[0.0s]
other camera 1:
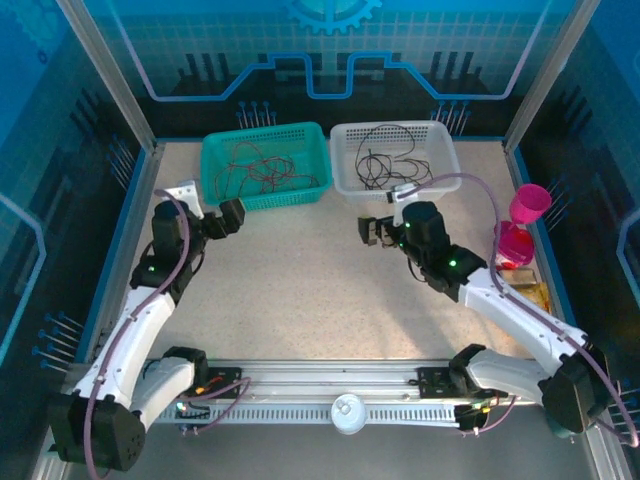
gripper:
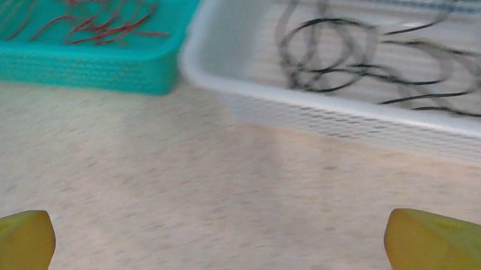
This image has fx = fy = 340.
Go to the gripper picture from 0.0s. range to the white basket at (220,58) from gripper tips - 27.1 centimetres
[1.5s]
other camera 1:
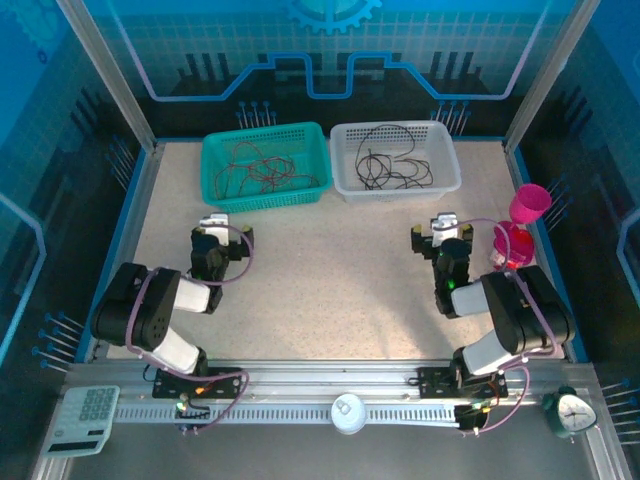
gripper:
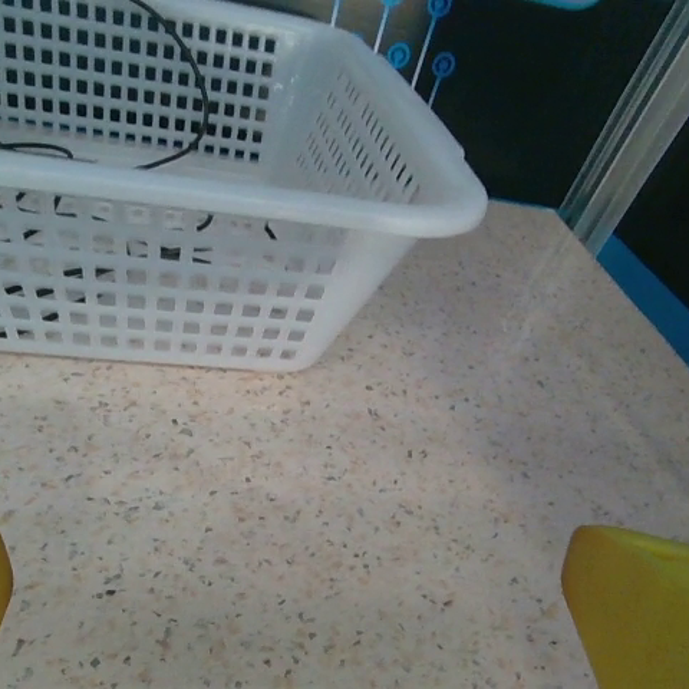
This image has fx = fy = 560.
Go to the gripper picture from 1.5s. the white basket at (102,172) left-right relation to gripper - left
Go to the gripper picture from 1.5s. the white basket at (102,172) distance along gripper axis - 8.6 centimetres
